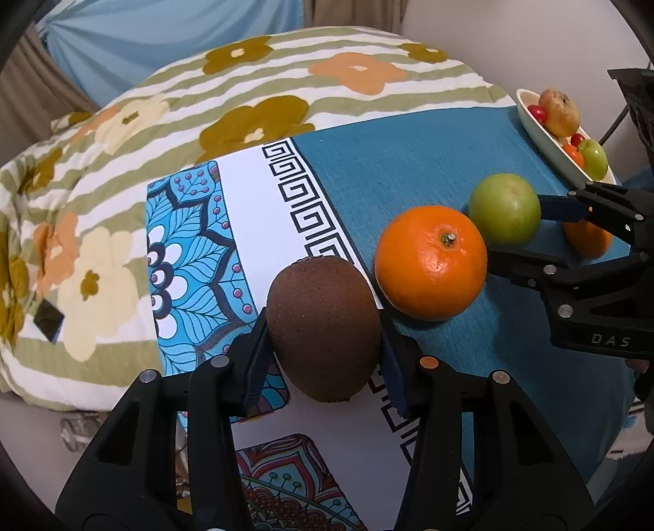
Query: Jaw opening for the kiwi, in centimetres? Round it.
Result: 4
